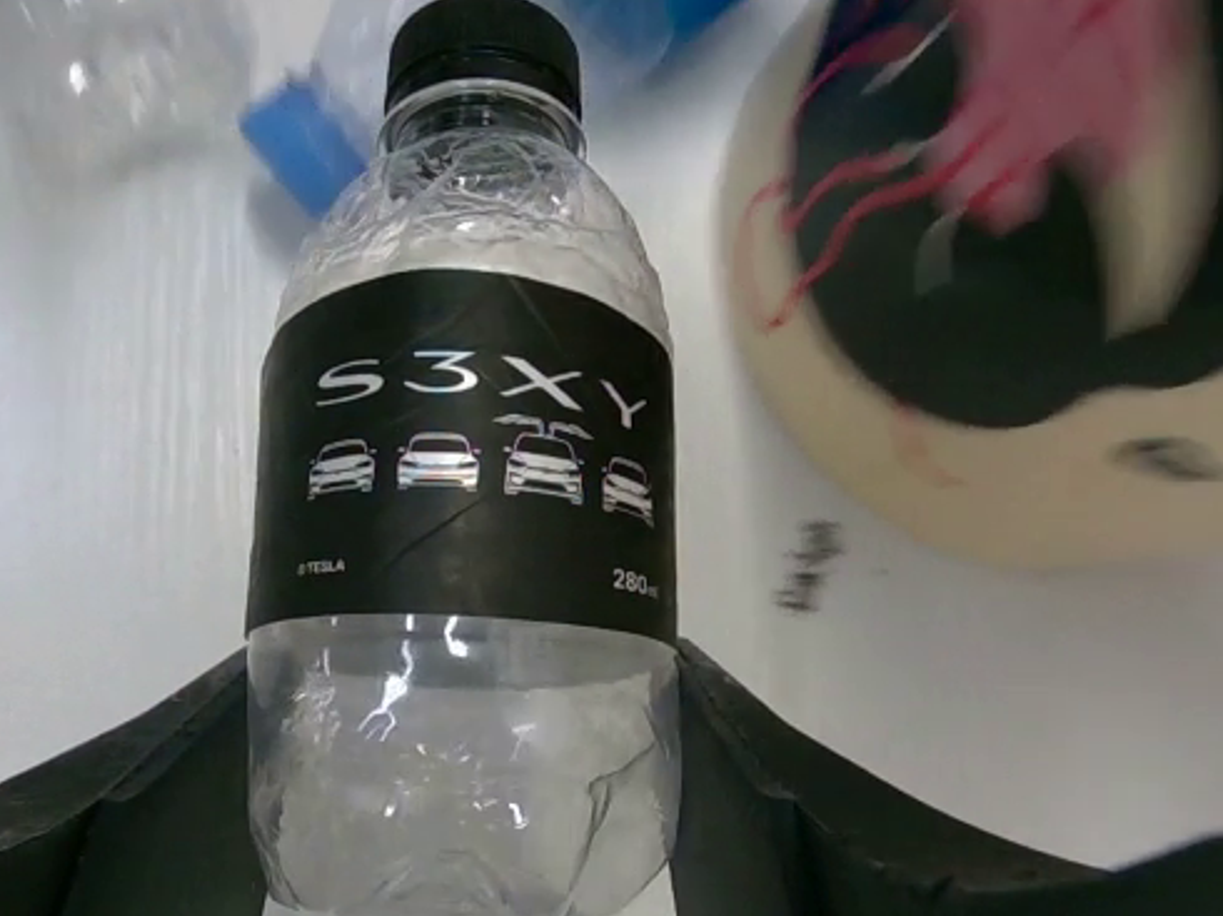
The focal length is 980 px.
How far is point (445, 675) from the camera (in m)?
0.107
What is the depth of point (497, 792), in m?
0.105
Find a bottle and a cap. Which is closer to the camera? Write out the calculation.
Bottle: pixel (465, 622), depth: about 10.7 cm
Cap: pixel (470, 36), depth: about 14.5 cm
Depths: 10.7 < 14.5
Closer: bottle
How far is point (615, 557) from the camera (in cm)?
11.5
